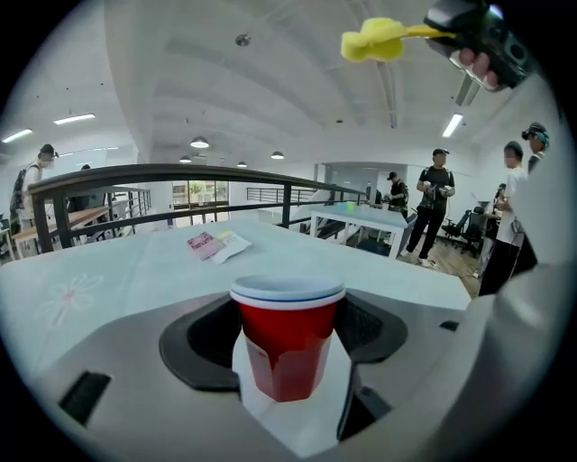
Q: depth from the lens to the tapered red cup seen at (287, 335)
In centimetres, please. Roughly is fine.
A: Approximately 6cm
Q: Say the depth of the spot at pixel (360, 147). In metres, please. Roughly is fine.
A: Approximately 4.11m
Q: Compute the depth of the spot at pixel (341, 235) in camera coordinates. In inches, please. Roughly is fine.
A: Approximately 101in
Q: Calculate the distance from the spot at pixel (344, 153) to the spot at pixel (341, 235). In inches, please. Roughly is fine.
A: Approximately 144in
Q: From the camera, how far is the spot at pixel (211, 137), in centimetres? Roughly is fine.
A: Approximately 478cm
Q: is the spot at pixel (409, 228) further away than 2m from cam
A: No
